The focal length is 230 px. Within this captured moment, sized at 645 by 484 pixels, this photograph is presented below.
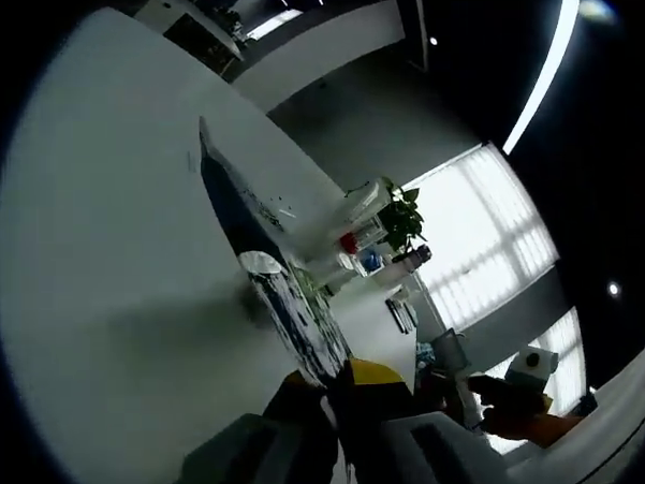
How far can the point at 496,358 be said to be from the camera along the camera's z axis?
1736mm

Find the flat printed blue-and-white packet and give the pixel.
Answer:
[275, 289]

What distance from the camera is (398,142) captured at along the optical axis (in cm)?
240.3

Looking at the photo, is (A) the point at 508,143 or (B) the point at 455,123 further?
(B) the point at 455,123

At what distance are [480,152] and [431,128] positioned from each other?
0.662m

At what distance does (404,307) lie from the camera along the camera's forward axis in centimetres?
121.8

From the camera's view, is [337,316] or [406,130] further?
[406,130]

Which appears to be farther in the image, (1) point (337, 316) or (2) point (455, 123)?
(2) point (455, 123)

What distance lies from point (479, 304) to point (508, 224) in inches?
37.89

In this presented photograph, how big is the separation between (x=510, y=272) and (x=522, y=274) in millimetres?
174

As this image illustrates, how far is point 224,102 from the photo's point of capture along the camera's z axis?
50.3cm

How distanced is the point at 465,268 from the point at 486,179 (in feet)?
3.551

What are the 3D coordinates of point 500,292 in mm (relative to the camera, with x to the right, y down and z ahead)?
(1924, 523, 1858)

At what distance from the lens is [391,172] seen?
2407 mm

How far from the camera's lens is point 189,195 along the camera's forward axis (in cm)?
23.6

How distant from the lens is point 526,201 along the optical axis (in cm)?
181.3

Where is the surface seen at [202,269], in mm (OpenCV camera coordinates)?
(-119, 26, 201)

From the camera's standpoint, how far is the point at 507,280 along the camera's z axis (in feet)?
6.054

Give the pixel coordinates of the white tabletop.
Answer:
(105, 262)
